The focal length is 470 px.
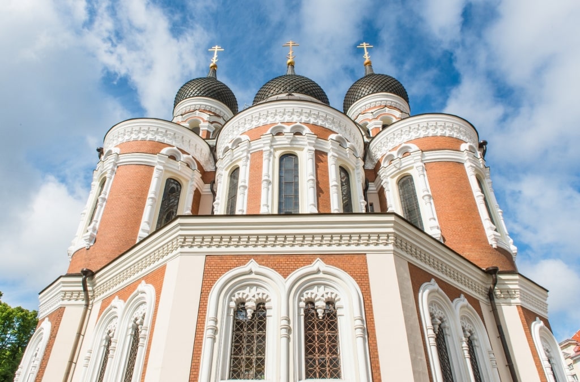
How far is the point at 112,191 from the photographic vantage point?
44.8 feet

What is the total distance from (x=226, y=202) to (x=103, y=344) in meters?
5.34

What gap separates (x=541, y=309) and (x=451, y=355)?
451 cm

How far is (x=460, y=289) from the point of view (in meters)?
9.95

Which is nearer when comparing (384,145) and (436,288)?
(436,288)

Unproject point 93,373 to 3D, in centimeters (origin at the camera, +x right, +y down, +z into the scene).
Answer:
(-382, 355, 906)

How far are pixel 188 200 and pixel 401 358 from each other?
9072 mm

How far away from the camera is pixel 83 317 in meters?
10.7

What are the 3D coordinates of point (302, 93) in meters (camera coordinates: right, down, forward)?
(0.47, -3.61, 17.30)

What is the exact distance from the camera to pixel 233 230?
8773 millimetres

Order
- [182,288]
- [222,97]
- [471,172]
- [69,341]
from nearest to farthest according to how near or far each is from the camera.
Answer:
[182,288] < [69,341] < [471,172] < [222,97]

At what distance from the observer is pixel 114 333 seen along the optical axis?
355 inches

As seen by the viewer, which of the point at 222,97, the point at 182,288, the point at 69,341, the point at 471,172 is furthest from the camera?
the point at 222,97

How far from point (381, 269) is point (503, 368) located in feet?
12.7

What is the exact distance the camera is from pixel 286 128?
551 inches

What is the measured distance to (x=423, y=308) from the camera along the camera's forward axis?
8.31 m

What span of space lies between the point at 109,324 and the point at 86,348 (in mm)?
698

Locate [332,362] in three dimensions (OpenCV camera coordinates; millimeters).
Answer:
(677, 2716, 7398)

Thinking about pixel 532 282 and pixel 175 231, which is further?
pixel 532 282

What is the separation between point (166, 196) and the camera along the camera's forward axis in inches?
559

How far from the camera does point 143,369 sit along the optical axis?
758 centimetres

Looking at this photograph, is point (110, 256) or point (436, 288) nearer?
point (436, 288)

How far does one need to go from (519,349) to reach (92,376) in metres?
8.84
